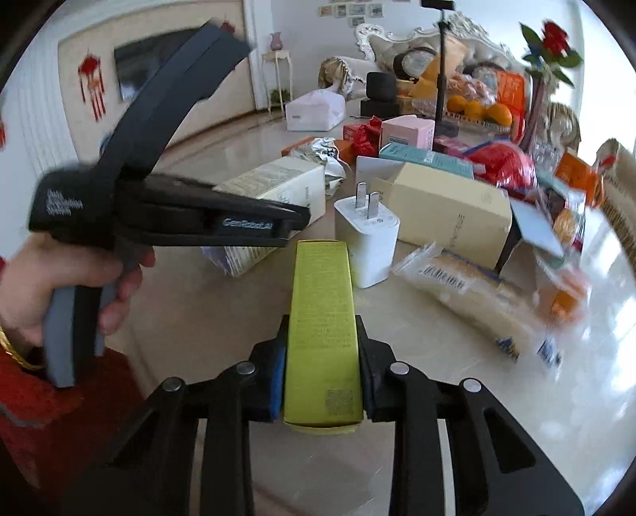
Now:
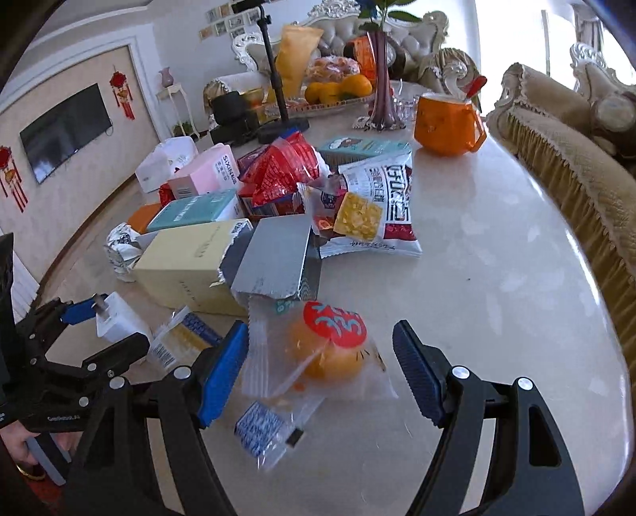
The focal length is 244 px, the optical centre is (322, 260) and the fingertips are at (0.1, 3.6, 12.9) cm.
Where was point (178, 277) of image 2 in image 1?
[461, 210]
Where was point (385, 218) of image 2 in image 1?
[575, 233]
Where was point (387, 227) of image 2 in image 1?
[575, 239]
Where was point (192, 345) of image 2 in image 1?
[476, 276]
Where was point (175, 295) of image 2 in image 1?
[434, 227]
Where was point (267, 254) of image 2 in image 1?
[533, 224]
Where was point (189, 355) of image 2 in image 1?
[477, 282]
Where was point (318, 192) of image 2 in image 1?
[544, 197]
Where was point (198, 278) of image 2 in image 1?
[484, 219]
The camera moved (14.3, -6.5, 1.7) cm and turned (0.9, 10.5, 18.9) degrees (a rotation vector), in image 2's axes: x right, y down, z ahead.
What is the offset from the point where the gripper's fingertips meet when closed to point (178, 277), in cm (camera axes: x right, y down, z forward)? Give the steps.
Same point in image 1: (461, 210)
Lens distortion: too large to triangulate
Estimated depth ≈ 14.0 cm
Right of the camera ≈ -9.5 cm
Down from the camera ≈ 1.1 cm
From the fingertips = (right, down, depth) - fingertips = (-9.5, 1.1, 14.0) - (0.1, 3.6, 12.9) = (-9.6, -2.5, 1.1) cm
Between the fingers? no
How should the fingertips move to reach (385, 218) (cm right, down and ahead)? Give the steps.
Same point in image 1: (575, 233)
Lens distortion: too large to triangulate
Estimated depth ≈ 14.7 cm
Right of the camera ≈ 4.0 cm
Down from the camera ≈ -2.6 cm
From the fingertips = (right, down, depth) - fingertips = (4.0, -2.6, 14.7) - (0.1, 3.6, 12.9) = (3.9, -6.2, 1.8) cm
Between the fingers? no
